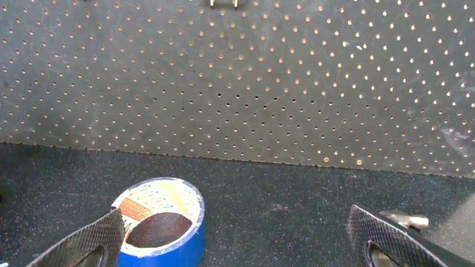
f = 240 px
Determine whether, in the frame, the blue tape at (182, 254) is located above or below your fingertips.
below

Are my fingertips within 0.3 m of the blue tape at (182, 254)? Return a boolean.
true

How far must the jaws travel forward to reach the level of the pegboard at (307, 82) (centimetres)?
24.5 cm

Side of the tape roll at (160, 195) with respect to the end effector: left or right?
left

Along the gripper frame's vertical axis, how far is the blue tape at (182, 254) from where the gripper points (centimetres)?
10.7 cm down

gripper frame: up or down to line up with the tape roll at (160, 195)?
down

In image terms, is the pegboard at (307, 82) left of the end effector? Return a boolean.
false

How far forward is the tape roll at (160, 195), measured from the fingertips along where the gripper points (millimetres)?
130 mm

